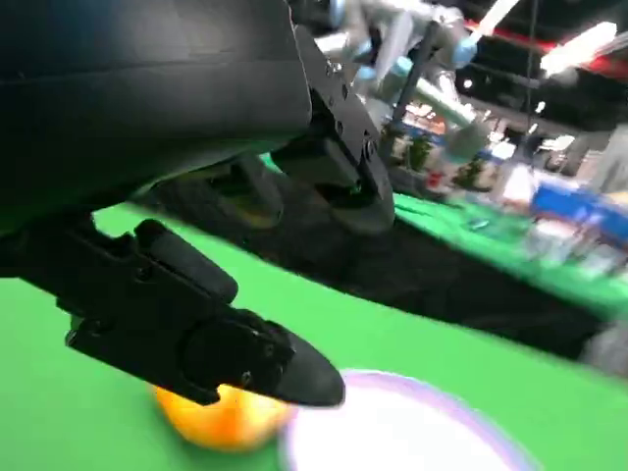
As seen in the photo, which lies farther from the camera: the bread at [221, 421] or the plate at [412, 432]? Tell me briefly.

The plate, by depth.

Which is closest to the camera between the spot at [536, 380] and the spot at [433, 287]? Tell me briefly.

The spot at [536, 380], I think.

How far back from the lens is the spot at [611, 116]? I need it in centimetres. Answer in a sentence.

The depth is 443.9 centimetres.

How far away from the viewer does the spot at [342, 317] sit? I need it in centimetres. Tell me briefly.

Close to 48.3 centimetres.

